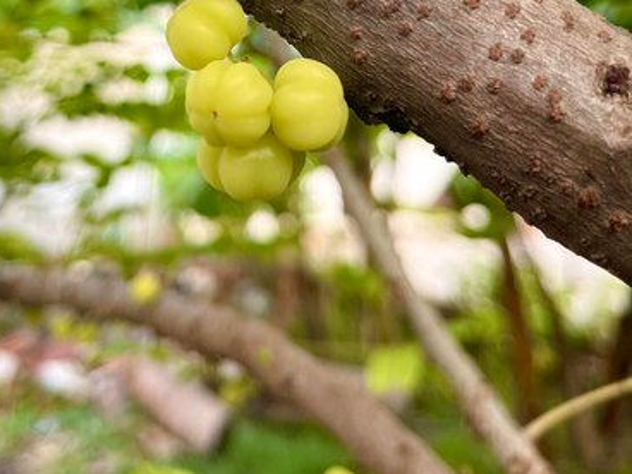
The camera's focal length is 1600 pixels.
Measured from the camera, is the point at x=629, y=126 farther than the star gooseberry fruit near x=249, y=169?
no
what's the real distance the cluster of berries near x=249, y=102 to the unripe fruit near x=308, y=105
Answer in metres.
0.017m
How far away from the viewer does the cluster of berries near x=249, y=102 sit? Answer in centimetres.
34.1cm
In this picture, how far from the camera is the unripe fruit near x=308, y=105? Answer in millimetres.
329mm
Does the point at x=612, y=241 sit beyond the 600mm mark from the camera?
no
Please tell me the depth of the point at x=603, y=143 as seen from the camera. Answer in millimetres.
303mm
